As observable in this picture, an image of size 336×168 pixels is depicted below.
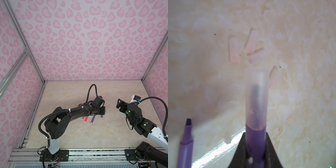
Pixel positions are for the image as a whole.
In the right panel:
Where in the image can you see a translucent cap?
(256, 94)

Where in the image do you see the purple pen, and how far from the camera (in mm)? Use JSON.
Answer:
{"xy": [255, 133], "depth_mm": 62}

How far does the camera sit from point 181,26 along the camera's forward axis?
12.8 cm

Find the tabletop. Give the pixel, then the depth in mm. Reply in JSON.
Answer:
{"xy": [312, 101], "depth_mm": 237}

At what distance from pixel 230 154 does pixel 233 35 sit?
17.9cm

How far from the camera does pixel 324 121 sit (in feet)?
0.84

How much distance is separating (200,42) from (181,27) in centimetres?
2.7

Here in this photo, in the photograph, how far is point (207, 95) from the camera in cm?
13.8

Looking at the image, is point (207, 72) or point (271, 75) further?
point (271, 75)

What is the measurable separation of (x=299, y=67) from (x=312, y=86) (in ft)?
0.21

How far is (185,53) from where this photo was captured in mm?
129

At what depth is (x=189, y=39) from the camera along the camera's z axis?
0.13 m

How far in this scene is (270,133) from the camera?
0.18m

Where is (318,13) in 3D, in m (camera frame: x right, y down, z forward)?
(0.190, -0.187, 0.261)

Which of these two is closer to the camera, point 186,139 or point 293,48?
point 186,139

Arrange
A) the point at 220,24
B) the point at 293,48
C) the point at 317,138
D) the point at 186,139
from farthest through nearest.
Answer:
the point at 317,138 > the point at 293,48 > the point at 220,24 > the point at 186,139

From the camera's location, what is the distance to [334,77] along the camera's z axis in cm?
28.4

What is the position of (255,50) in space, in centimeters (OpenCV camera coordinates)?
(0.6, -5.7, 17.3)

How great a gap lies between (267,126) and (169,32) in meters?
0.20

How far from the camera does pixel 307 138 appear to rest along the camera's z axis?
0.739ft
